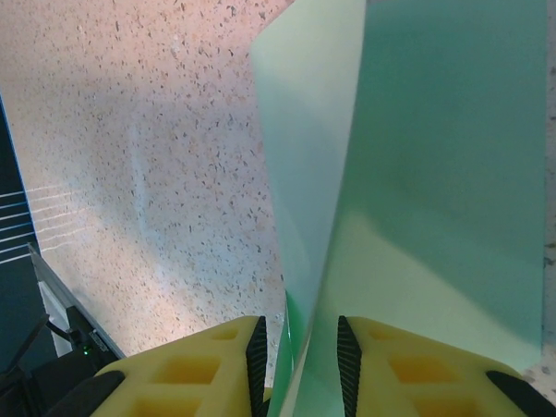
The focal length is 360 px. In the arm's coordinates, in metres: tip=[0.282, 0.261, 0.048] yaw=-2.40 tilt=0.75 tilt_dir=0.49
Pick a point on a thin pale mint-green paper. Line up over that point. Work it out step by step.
Thin pale mint-green paper: at (307, 55)
Where the gripper would land: (383, 275)
Error right in the picture ~ -0.033 m
Error up in the picture ~ 0.071 m
Picture right, in the arm's axes = (cos(yaw), sin(yaw)) = (cos(-2.40), sin(-2.40)) = (-0.737, -0.675)
Picture up, in the arm's axes = (-sin(yaw), cos(yaw)) = (0.675, -0.737)
Move = error right * picture right + error up * picture up = -0.033 * (-0.737, -0.675) + 0.071 * (0.675, -0.737) = (0.072, -0.030) m
New position = tip + move = (0.282, 0.261) + (0.072, -0.030) = (0.354, 0.231) m
Distance to move = sqrt(0.072**2 + (-0.030)**2) = 0.078 m
Lined up before moving (within 0.02 m)? 0.078 >= 0.02, so no
